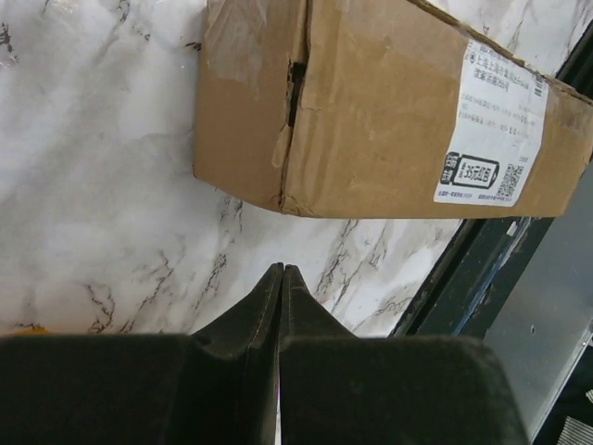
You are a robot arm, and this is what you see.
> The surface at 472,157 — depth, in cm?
~15.2 cm
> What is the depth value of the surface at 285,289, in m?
~0.112 m
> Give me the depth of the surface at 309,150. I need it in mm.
~103 mm
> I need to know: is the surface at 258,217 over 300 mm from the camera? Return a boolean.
False
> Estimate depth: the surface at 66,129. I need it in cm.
~13.2 cm
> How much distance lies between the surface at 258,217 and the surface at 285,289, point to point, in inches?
~3.3 in
